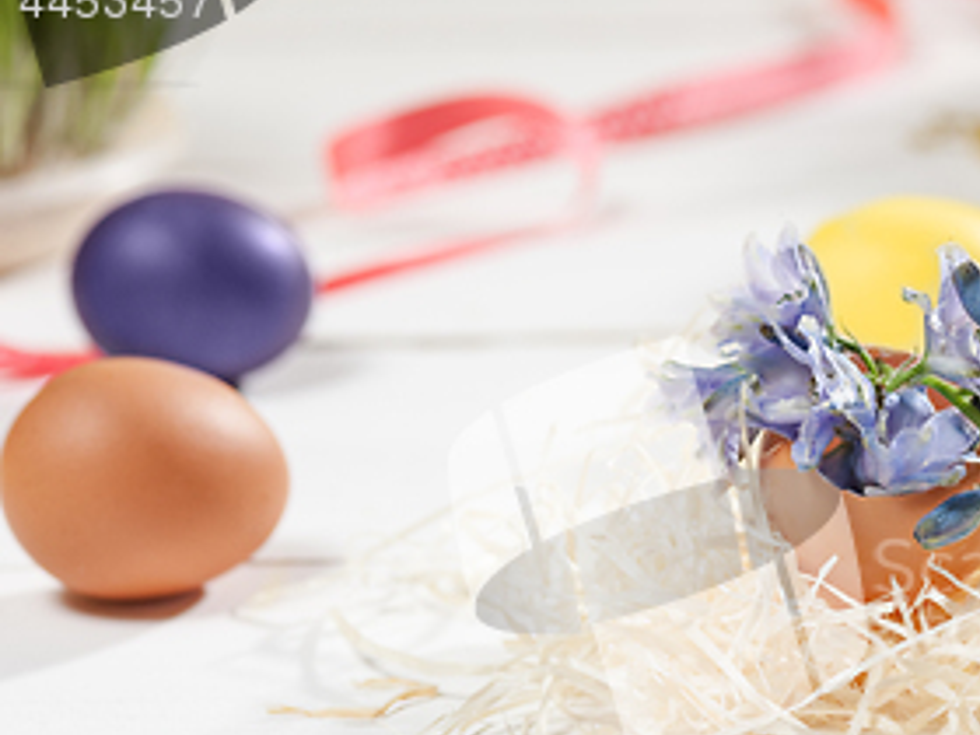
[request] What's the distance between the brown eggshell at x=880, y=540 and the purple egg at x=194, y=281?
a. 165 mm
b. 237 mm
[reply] b.
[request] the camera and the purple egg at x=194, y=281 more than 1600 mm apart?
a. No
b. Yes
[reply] a.
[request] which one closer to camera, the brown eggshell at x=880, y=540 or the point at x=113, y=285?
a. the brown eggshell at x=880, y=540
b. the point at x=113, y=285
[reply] a.
